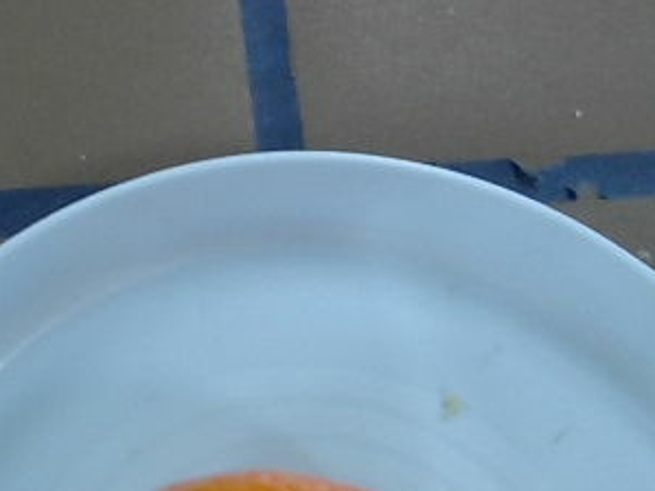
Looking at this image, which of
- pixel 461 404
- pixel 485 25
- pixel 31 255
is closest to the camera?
pixel 31 255

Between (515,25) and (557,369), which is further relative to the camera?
(515,25)

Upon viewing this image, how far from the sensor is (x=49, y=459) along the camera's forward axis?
182 millimetres

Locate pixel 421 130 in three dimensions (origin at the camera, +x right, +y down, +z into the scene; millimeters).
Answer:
(19, -24, 211)

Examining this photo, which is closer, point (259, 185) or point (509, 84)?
point (259, 185)

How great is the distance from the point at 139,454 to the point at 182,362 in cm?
1.8

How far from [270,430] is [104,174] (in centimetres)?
5.9

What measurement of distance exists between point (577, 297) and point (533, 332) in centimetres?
1.0

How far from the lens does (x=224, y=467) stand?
188 millimetres

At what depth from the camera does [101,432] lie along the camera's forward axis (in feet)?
0.606

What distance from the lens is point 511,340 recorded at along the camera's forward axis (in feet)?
0.652

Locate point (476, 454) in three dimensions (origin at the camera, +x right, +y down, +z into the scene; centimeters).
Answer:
(2.7, 3.8, 19.6)

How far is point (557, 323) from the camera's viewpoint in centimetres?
19.8

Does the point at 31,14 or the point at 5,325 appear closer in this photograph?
the point at 5,325

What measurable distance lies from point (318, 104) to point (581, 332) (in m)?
0.067

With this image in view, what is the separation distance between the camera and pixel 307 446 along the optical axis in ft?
0.630

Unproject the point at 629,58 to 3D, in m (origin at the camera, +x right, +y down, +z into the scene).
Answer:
(0.063, -0.040, 0.222)

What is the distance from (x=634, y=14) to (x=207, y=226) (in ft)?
0.348

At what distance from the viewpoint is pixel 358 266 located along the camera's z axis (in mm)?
195

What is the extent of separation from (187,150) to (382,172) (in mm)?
40

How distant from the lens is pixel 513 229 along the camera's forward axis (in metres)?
0.194

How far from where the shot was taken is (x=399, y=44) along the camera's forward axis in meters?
0.215

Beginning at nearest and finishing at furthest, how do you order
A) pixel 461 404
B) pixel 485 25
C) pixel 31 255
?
pixel 31 255, pixel 461 404, pixel 485 25
